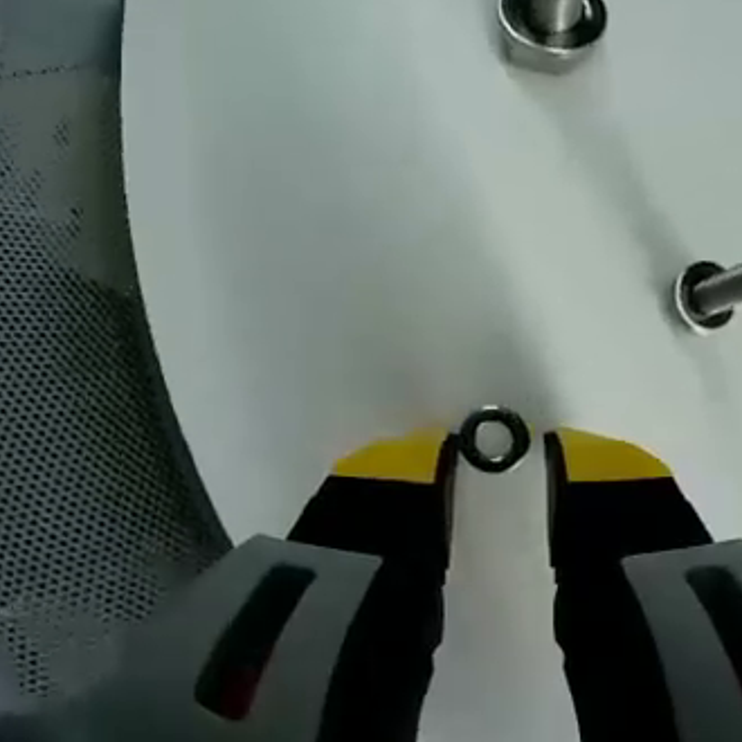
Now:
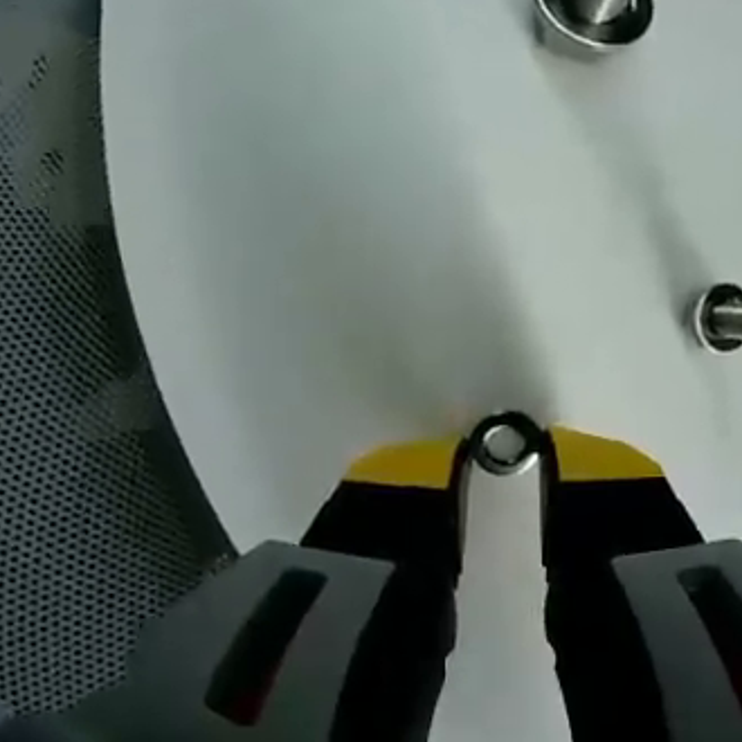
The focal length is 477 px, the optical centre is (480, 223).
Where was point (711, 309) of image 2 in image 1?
[691, 288]
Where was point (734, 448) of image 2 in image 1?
[738, 434]
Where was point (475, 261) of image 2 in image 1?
[459, 259]
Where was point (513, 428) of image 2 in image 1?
[503, 424]
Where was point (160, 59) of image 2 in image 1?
[175, 100]
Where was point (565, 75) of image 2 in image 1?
[536, 86]
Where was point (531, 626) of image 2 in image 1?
[540, 626]
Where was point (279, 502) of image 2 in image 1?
[283, 501]
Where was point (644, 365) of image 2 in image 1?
[632, 351]
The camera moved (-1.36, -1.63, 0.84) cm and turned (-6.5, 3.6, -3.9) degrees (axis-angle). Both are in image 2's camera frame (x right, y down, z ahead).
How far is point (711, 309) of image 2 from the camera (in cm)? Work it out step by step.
In image 1: (691, 288)
Lens distortion: too large to triangulate
Depth by eye ≈ 12.0 cm
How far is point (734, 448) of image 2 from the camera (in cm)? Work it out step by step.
In image 1: (738, 434)
Lens distortion: too large to triangulate
Depth by eye ≈ 12.4 cm
